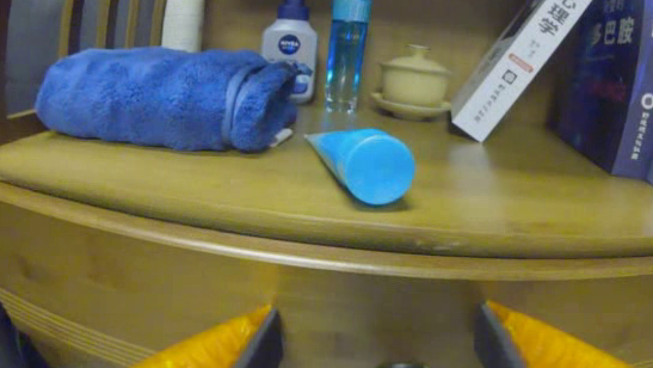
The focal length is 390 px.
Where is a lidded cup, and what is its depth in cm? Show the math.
Location: (413, 79)
Edges: (380, 82), (448, 82)
Span in the image = 448 - 380 = 68 px
Physical span: about 6.8 cm
Distance from the camera = focal length * physical span / span in the image = 390 * 6.8 / 68 = 39.0 cm
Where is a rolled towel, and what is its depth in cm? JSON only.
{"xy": [154, 98], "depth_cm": 18.8}
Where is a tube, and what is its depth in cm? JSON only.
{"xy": [361, 160], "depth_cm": 15.4}
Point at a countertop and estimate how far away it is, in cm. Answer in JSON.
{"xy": [516, 198], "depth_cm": 20.0}
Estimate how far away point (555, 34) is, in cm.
28.7
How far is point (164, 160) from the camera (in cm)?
18.7
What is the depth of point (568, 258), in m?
0.155
